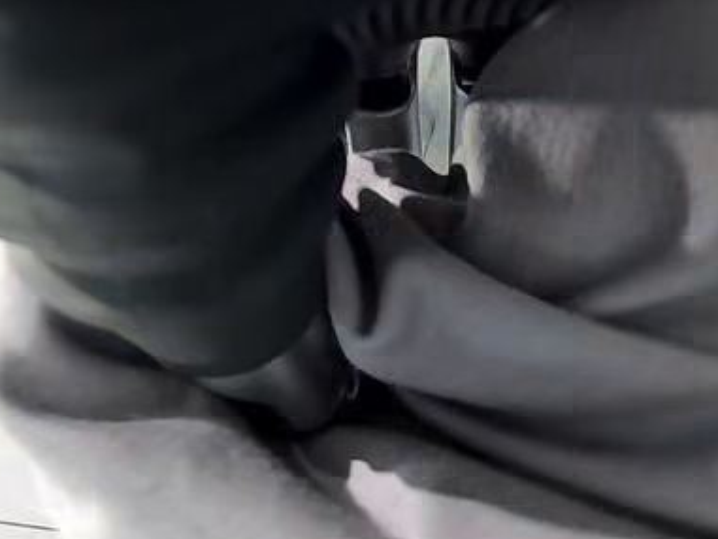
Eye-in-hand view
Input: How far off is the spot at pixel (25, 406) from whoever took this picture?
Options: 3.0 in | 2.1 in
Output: 3.0 in
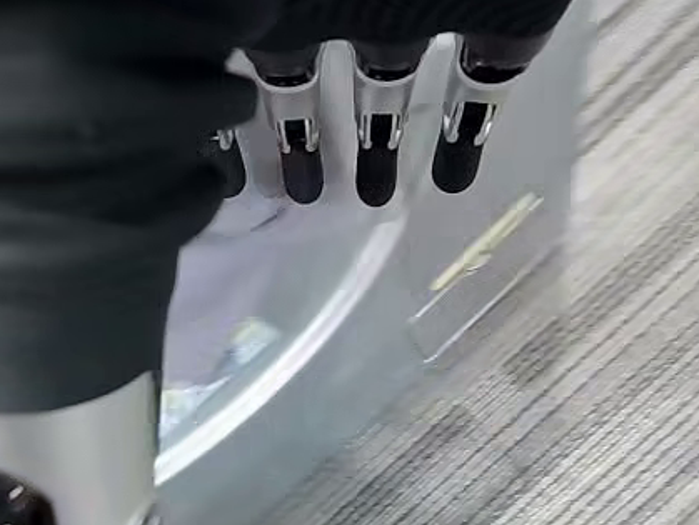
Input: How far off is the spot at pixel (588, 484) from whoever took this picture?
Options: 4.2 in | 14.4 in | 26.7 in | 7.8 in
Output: 14.4 in
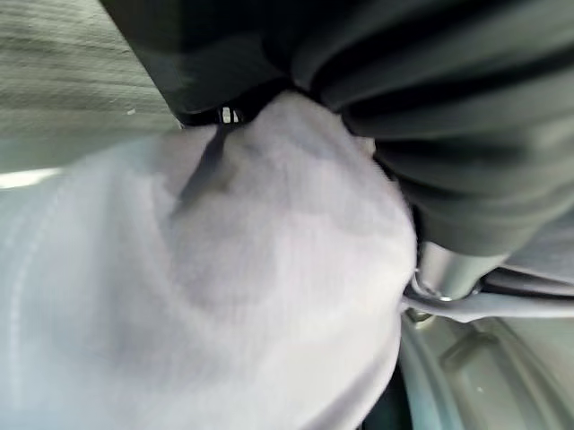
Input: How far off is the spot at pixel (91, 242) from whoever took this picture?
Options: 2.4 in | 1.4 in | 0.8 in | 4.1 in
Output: 2.4 in
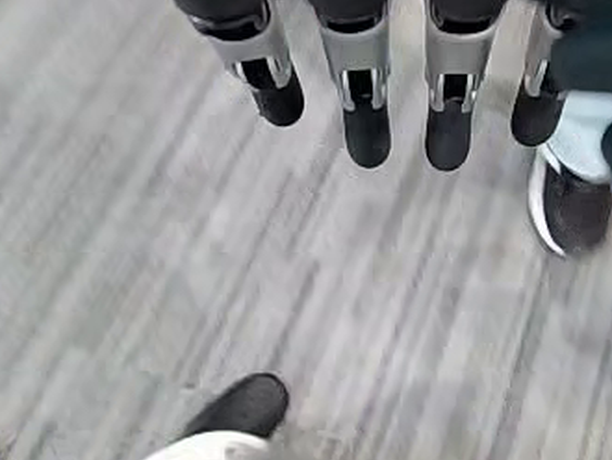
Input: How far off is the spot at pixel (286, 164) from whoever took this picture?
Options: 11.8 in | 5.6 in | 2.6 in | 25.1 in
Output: 25.1 in
